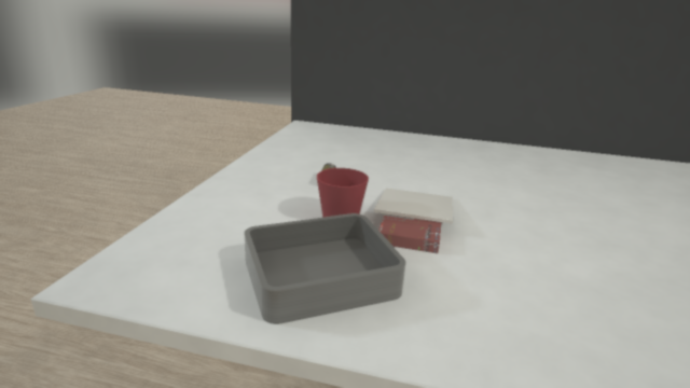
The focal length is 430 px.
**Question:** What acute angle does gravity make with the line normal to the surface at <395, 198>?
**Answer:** 9 degrees.

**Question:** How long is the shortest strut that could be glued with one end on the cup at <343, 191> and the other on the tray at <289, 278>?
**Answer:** 3 centimeters.

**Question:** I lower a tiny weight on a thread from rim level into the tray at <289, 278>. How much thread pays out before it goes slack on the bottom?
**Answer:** 4 centimeters.

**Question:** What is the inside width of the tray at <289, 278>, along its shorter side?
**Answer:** 15 centimeters.

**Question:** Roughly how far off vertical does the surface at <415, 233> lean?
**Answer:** 89 degrees.

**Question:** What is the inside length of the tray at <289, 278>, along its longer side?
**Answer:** 17 centimeters.

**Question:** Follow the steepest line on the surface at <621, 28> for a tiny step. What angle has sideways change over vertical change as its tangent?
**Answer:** 0 degrees.

